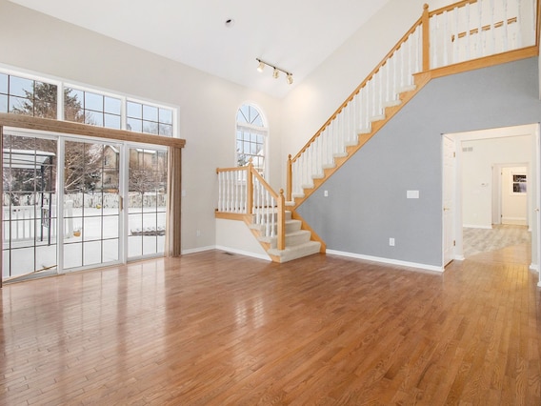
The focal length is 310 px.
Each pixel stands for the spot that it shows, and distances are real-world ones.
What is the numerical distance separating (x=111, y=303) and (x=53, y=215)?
1970 millimetres

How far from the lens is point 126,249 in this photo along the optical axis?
17.1 feet

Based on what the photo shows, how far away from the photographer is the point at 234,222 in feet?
20.3

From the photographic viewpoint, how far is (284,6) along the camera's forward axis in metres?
5.64

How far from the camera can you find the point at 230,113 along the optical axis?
6.92 metres

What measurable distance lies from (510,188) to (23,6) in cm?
1419

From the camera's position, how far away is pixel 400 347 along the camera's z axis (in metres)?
2.47

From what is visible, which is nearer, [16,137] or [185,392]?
[185,392]

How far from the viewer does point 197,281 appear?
13.8 feet

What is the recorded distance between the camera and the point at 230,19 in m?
5.42

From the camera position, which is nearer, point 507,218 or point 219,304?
point 219,304

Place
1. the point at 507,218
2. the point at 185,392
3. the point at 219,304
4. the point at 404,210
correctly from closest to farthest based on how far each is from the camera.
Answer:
1. the point at 185,392
2. the point at 219,304
3. the point at 404,210
4. the point at 507,218

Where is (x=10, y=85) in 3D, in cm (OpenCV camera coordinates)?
(-354, -160, 402)

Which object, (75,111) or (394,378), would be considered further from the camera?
(75,111)

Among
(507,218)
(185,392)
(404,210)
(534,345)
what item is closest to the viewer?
(185,392)

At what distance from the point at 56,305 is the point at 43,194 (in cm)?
184

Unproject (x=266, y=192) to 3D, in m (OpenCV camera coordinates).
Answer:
(-0.09, -0.19, 5.79)

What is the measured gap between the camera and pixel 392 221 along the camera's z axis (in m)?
5.37

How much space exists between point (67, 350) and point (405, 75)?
6.65m

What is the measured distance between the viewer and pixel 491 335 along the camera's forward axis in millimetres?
2702

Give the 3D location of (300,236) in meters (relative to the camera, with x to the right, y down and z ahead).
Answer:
(0.58, 0.67, 6.09)

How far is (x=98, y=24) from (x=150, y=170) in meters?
2.38

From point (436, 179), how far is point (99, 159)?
5391mm
